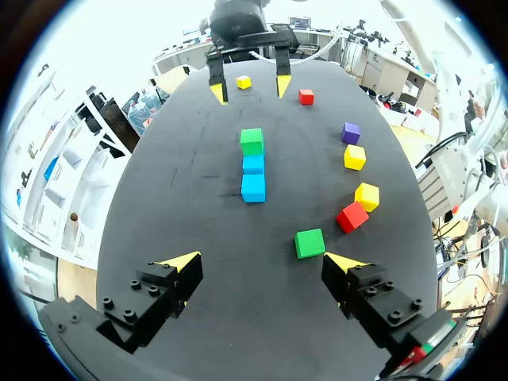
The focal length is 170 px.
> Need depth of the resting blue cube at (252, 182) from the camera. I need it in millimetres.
It's roughly 230 millimetres from the lens.
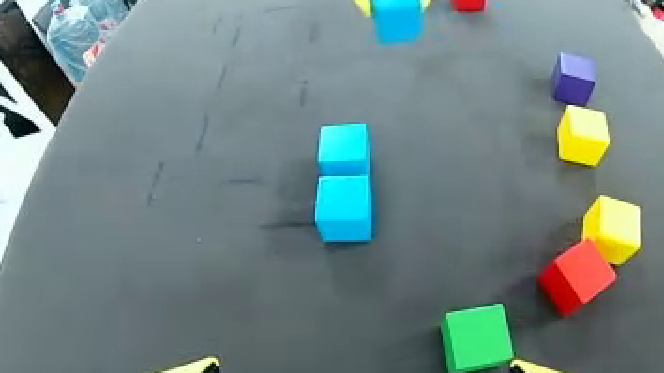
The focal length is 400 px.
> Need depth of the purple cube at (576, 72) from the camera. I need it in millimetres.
It's roughly 265 millimetres from the lens.
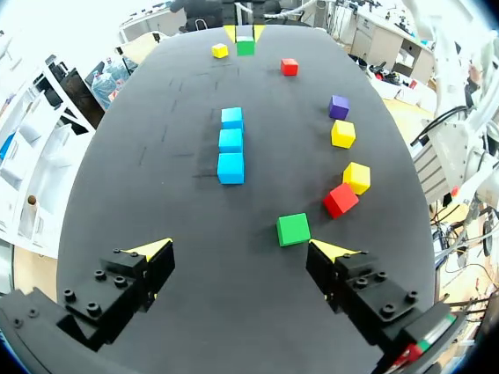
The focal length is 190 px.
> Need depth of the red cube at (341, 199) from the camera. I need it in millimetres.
It's roughly 193 millimetres from the lens.
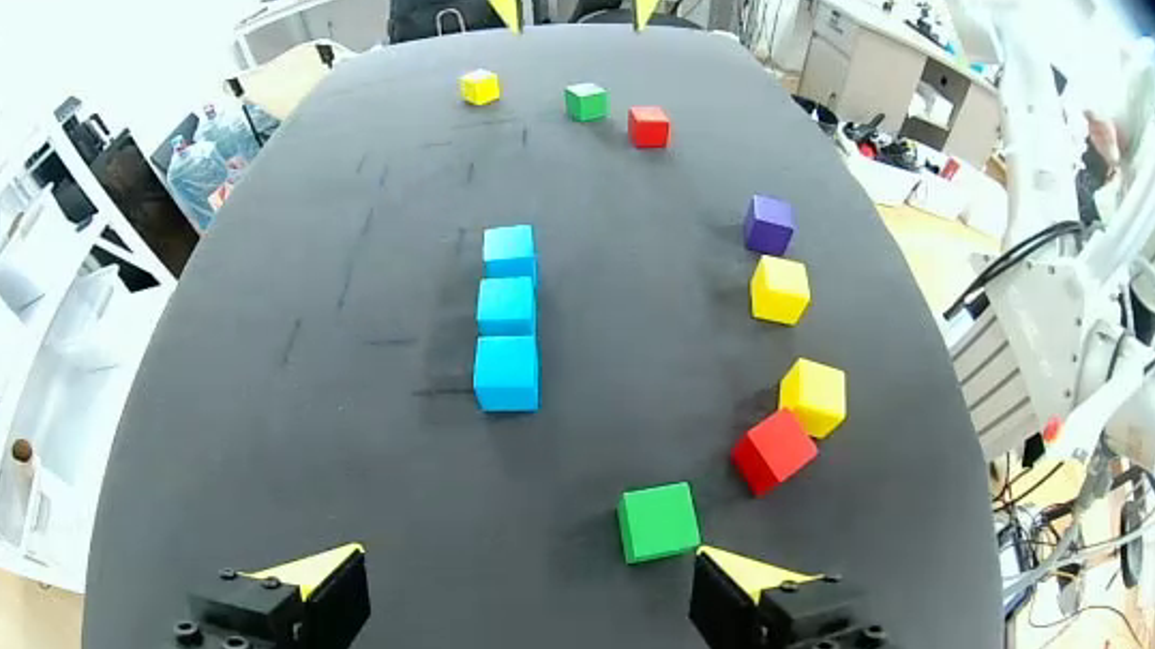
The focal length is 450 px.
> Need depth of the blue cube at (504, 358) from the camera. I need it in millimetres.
It's roughly 230 millimetres from the lens.
